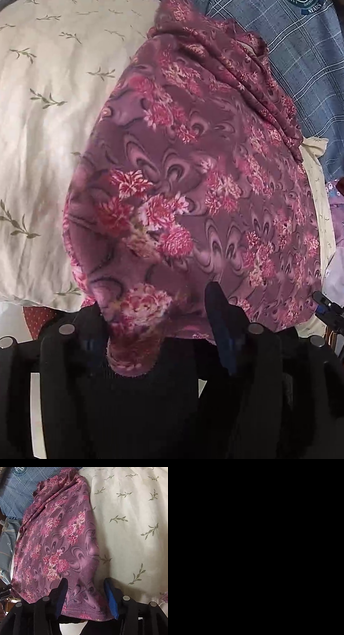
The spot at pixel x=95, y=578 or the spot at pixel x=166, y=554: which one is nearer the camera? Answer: spot at pixel x=166, y=554
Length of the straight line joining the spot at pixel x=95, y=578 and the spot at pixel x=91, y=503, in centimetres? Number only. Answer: 12.7
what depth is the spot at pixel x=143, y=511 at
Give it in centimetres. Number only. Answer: 9.6
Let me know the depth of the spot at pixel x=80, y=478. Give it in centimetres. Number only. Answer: 21.7
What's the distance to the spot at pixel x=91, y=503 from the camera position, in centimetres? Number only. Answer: 15.7
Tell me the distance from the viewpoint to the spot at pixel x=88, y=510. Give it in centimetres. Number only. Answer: 14.4
